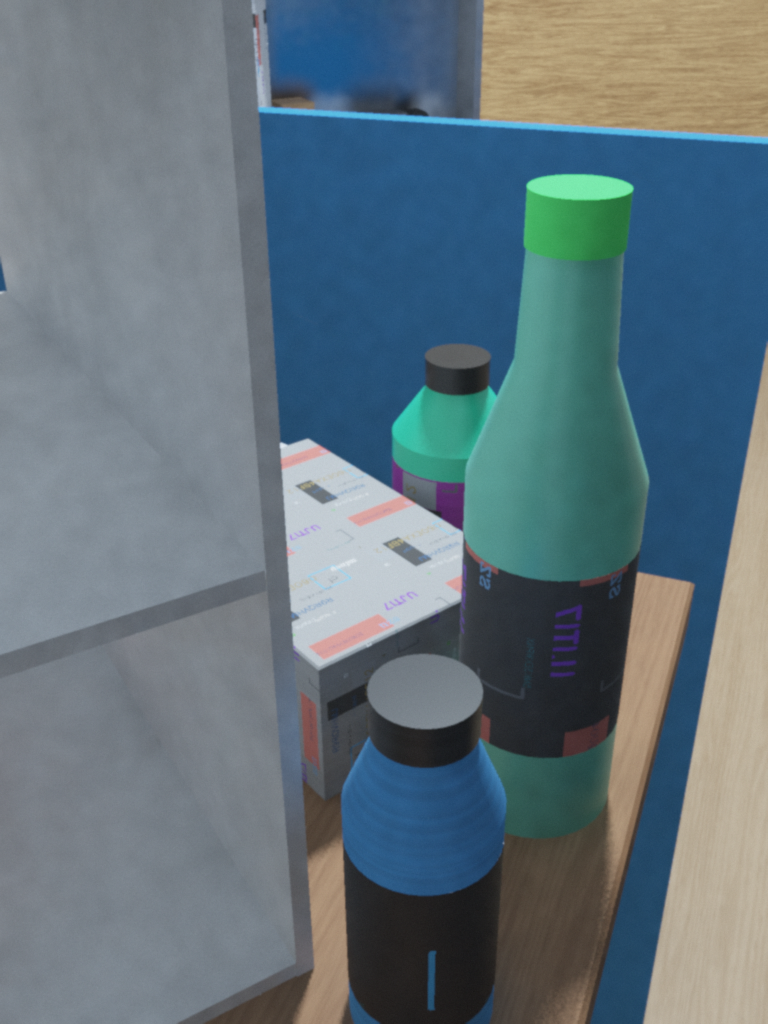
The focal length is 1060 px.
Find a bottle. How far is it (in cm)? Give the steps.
Location: (423, 850)
Edges: (342, 839), (503, 839)
Size in the image = 503 - 342 = 161 px
Real size ≈ 4.4 cm
Distance from the camera = focal length × real size / size in the image = 1060 × 4.4 / 161 = 29.0 cm
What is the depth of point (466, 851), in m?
0.277
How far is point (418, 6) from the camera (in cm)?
157.1
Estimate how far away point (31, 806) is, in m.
0.403
